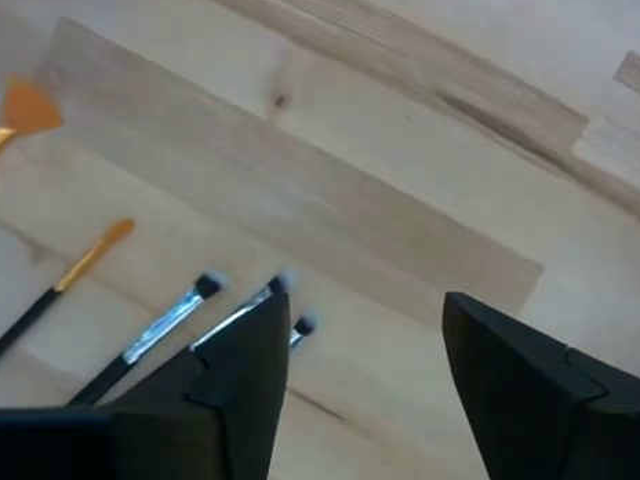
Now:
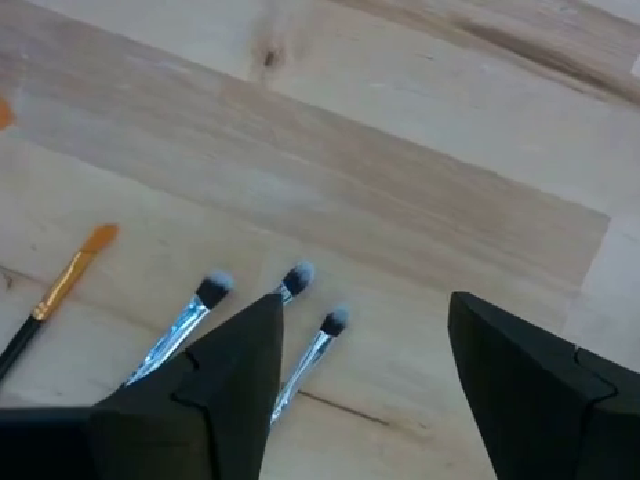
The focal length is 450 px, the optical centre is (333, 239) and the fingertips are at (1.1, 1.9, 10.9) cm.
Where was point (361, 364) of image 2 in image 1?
[325, 363]
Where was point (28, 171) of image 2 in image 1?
[68, 167]
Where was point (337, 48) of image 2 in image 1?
[336, 100]
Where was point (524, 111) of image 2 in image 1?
[484, 171]
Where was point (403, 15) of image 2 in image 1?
[393, 82]
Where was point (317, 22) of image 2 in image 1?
[322, 77]
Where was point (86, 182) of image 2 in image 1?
[114, 182]
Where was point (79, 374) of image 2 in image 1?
[85, 340]
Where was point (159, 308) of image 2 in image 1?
[160, 294]
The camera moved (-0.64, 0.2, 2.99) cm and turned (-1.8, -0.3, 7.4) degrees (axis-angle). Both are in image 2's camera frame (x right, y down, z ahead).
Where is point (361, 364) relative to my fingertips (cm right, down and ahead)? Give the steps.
Match in image 1: (325, 363)
Lens distortion: small
Without the rotation = (325, 363) rotated by (1.8, 0.3, -7.4) degrees = (342, 348)
Disparity in x = 342 - 361 = -19 px
Pixels from centre = 342 - 333 = 9 px
Depth = (focal length · move right - pixels from centre · move ahead) / disparity = (450 · (-0.64) - 9 · 2.99) / (-19) = (-288 - 26.91) / (-19) = -314.91 / (-19) = 16.6 cm
Right of the camera = (x - centre x) · depth / focal length = (361 - 333) · 16.6 / 450 = 1.0 cm
Down from the camera = (y - centre y) · depth / focal length = (364 - 239) · 16.6 / 450 = 4.6 cm
From the fingertips = (right, down, depth) - fingertips = (1.0, 4.6, 16.6) - (1.1, 1.9, 10.9) = (-0.1, 2.7, 5.7) cm
Between the fingers? no
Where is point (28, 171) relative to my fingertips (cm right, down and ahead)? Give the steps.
Match in image 1: (68, 167)
Lens distortion: small
Without the rotation = (68, 167) rotated by (1.8, 0.3, -7.4) degrees = (62, 187)
Disparity in x = 62 - 28 = 34 px
Pixels from centre = 62 - 333 = -271 px
Depth = (focal length · move right - pixels from centre · move ahead) / disparity = (450 · (-0.64) - (-271) · 2.99) / 34 = (-288 - (-810.29)) / 34 = 522.29 / 34 = 15.4 cm
Right of the camera ≈ -10.6 cm
Down from the camera ≈ -2.3 cm
From the fingertips = (right, down, depth) - fingertips = (-10.6, -2.3, 15.4) - (1.1, 1.9, 10.9) = (-11.7, -4.2, 4.5) cm
Between the fingers? no
